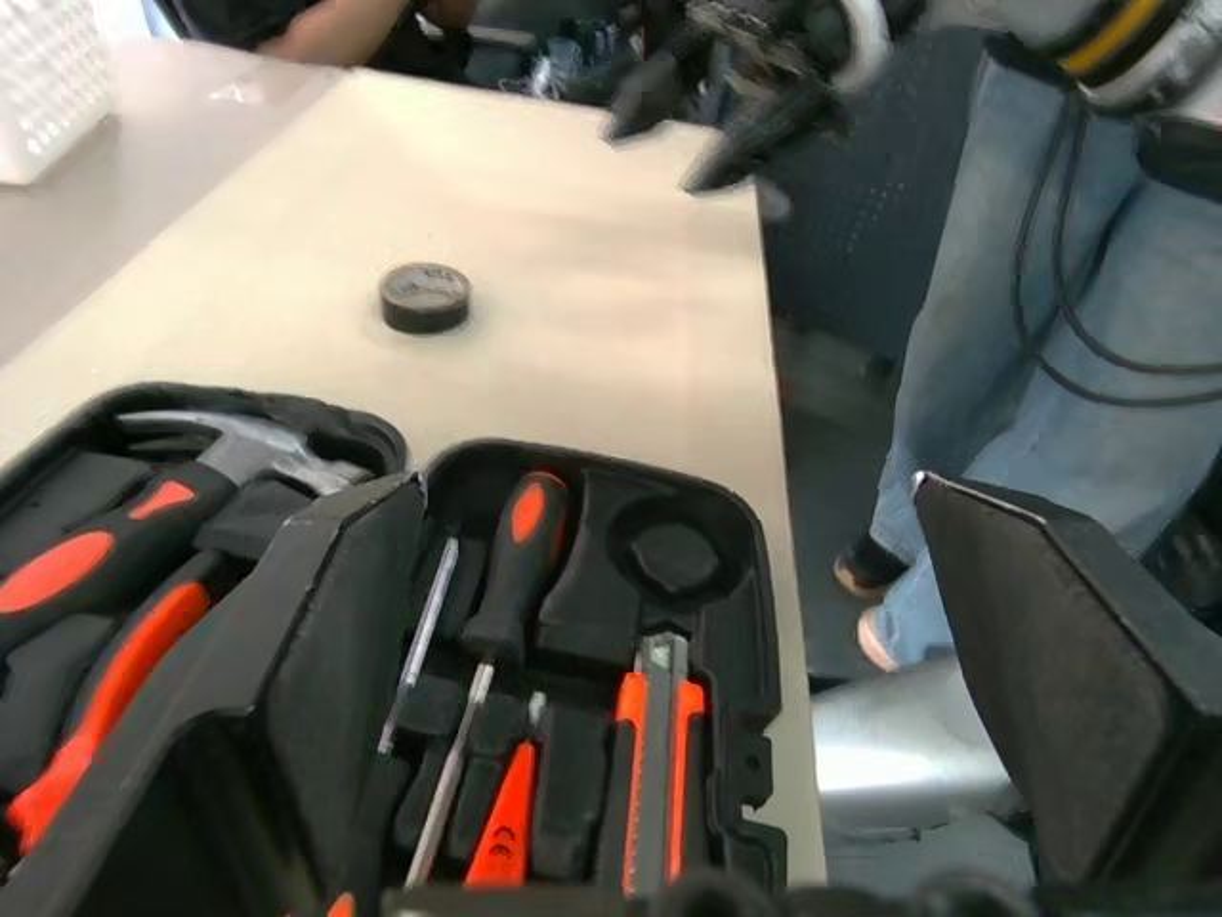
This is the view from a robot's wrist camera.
The true width of the tape measure at column 426, row 297 is 4.7 cm.
From the viewpoint of this photo, the orange-and-black screwdriver at column 655, row 835 is 21.7 cm away.
In the real scene, the orange-and-black screwdriver at column 655, row 835 and the tape measure at column 426, row 297 are separated by 31.3 cm, point to point.
